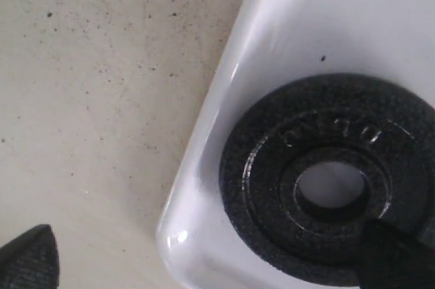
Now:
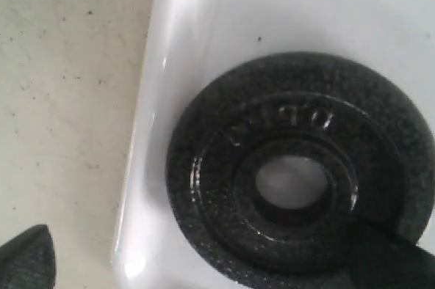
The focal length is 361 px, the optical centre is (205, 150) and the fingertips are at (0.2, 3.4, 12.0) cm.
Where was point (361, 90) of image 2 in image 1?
[411, 115]
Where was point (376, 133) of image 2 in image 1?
[416, 152]
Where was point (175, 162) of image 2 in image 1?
[233, 154]
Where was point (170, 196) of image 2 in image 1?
[222, 182]
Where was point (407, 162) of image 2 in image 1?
out of view
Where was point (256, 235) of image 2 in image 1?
[294, 226]
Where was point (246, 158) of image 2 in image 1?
[297, 159]
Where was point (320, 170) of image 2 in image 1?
[361, 177]
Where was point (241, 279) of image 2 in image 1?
[273, 262]
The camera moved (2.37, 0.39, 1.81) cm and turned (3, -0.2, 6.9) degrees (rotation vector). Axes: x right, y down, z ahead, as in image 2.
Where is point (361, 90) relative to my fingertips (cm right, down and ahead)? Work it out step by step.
Same point in image 1: (411, 115)
Lens distortion: small
Corrected for the turn = (411, 115) rotated by (-3, 0.2, -6.9) degrees = (407, 109)
Disparity in x = 407 - 361 = 46 px
Pixels from centre = 407 - 205 = 202 px
Depth = (focal length * move right - pixels from centre * move ahead) / disparity = (361 * 2.37 - 202 * 1.81) / 46 = (855.57 - 365.62) / 46 = 489.95 / 46 = 10.7 cm
Right of the camera = (x - centre x) * depth / focal length = (361 - 205) * 10.7 / 361 = 4.6 cm
Down from the camera = (y - centre y) * depth / focal length = (90 - 150) * 10.7 / 361 = -1.8 cm
From the fingertips = (right, down, depth) - fingertips = (4.6, -1.8, 10.7) - (0.2, 3.4, 12.0) = (4.4, -5.2, -1.3) cm
Would the fingertips close on that exact spot? no
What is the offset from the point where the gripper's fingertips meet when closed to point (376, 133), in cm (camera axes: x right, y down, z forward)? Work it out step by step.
Same point in image 1: (416, 152)
Lens distortion: small
Corrected for the turn = (416, 152) rotated by (-3, 0.2, -6.9) degrees = (417, 145)
Disparity in x = 417 - 376 = 41 px
Pixels from centre = 417 - 205 = 212 px
Depth = (focal length * move right - pixels from centre * move ahead) / disparity = (361 * 2.37 - 212 * 1.81) / 41 = (855.57 - 383.72) / 41 = 471.85 / 41 = 11.5 cm
Right of the camera = (x - centre x) * depth / focal length = (376 - 205) * 11.5 / 361 = 5.4 cm
Down from the camera = (y - centre y) * depth / focal length = (133 - 150) * 11.5 / 361 = -0.5 cm
From the fingertips = (right, down, depth) - fingertips = (5.4, -0.5, 11.5) - (0.2, 3.4, 12.0) = (5.2, -3.9, -0.5) cm
Would the fingertips close on that exact spot? no
